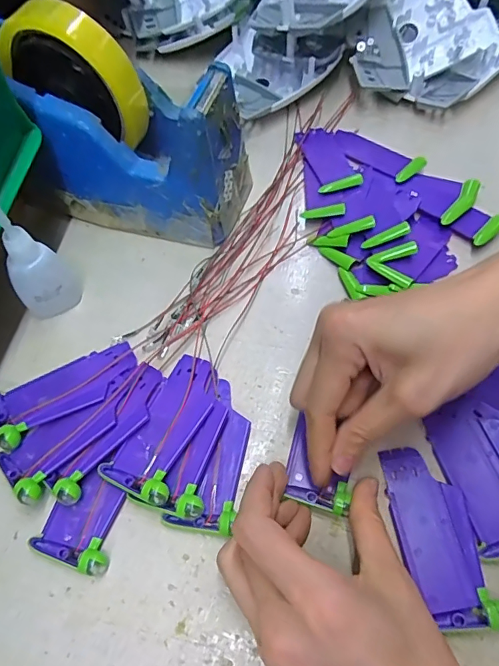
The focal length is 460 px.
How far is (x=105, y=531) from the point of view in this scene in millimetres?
237

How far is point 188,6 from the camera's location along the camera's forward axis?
427 mm

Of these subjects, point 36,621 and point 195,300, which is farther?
point 195,300

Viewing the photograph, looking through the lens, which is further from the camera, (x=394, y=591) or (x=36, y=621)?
(x=36, y=621)

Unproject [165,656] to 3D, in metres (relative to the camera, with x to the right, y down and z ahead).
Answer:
(-0.041, 0.157, 0.211)

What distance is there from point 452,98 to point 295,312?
235 mm

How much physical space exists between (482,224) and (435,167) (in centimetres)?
6.1

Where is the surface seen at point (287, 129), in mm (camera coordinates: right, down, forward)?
(31, -166, 401)

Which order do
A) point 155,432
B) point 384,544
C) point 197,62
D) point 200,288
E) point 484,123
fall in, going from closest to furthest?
1. point 384,544
2. point 155,432
3. point 200,288
4. point 484,123
5. point 197,62

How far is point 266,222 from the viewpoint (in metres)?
0.35

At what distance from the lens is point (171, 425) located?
10.28 inches

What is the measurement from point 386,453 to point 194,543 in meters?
0.12

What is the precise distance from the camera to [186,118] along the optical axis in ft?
0.89

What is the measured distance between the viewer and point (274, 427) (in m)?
0.27

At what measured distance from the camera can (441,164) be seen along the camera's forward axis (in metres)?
0.37

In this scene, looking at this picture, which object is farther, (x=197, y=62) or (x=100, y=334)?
(x=197, y=62)

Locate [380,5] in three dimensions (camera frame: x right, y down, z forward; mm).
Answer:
(106, -264, 409)

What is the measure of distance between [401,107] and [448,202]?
11.0 cm

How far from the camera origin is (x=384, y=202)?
34.1 centimetres

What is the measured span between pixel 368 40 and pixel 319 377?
30.8 centimetres

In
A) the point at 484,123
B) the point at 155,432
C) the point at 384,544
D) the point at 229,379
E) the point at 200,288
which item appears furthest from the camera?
the point at 484,123

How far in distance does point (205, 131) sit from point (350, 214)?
115 mm

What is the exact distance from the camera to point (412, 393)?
208 millimetres
